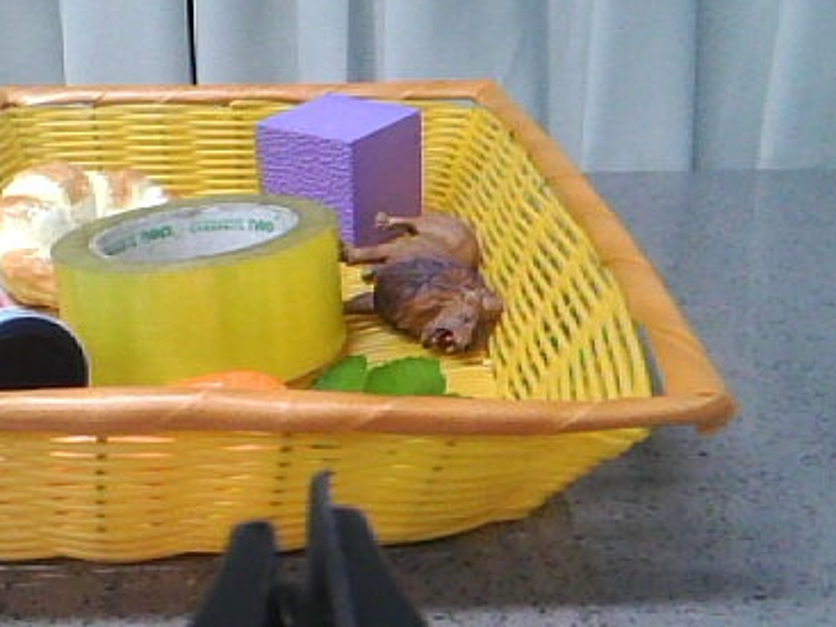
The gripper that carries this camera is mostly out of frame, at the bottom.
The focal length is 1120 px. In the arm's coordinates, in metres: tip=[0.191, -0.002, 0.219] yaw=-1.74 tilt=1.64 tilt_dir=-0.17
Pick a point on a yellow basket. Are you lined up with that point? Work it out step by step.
Yellow basket: pixel (128, 461)
Where the gripper would land if it went straight down: below the image
Error right in the image ≈ -0.045 m
Error up in the image ≈ 0.150 m
Image right, in the arm's axes = (cos(yaw), sin(yaw)) = (cos(-1.74), sin(-1.74)) = (-0.168, -0.986)
Image up, in the arm's axes = (-sin(yaw), cos(yaw)) = (0.986, -0.168)
Move = error right × image right + error up × image up = -0.045 × (-0.168, -0.986) + 0.150 × (0.986, -0.168) = (0.155, 0.019) m
New position = tip + move = (0.191, -0.002) + (0.155, 0.019) = (0.346, 0.017) m
Length of the move = √(0.155² + 0.019²) = 0.156 m
Lined up (within 0.02 m)? 0.156 ≥ 0.02, so no
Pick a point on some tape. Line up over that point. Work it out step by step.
Tape: pixel (199, 288)
Where the gripper would land if it went straight down: below the image
Error right in the image ≈ -0.036 m
Error up in the image ≈ 0.265 m
Image right, in the arm's axes = (cos(yaw), sin(yaw)) = (cos(-1.74), sin(-1.74)) = (-0.168, -0.986)
Image up, in the arm's axes = (-sin(yaw), cos(yaw)) = (0.986, -0.168)
Move = error right × image right + error up × image up = -0.036 × (-0.168, -0.986) + 0.265 × (0.986, -0.168) = (0.267, -0.009) m
New position = tip + move = (0.191, -0.002) + (0.267, -0.009) = (0.458, -0.011) m
Length of the move = √(0.267² + (-0.009)²) = 0.267 m
Already lined up (within 0.02 m)? 0.267 ≥ 0.02, so no
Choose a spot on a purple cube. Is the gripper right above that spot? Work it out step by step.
Purple cube: pixel (340, 163)
Where the gripper would land if it went straight down: below the image
Error right in the image ≈ 0.020 m
Error up in the image ≈ 0.414 m
Image right, in the arm's axes = (cos(yaw), sin(yaw)) = (cos(-1.74), sin(-1.74)) = (-0.168, -0.986)
Image up, in the arm's axes = (-sin(yaw), cos(yaw)) = (0.986, -0.168)
Move = error right × image right + error up × image up = 0.020 × (-0.168, -0.986) + 0.414 × (0.986, -0.168) = (0.405, -0.089) m
New position = tip + move = (0.191, -0.002) + (0.405, -0.089) = (0.596, -0.091) m
Length of the move = √(0.405² + (-0.089)²) = 0.415 m
Lined up (within 0.02 m)? 0.415 ≥ 0.02, so no
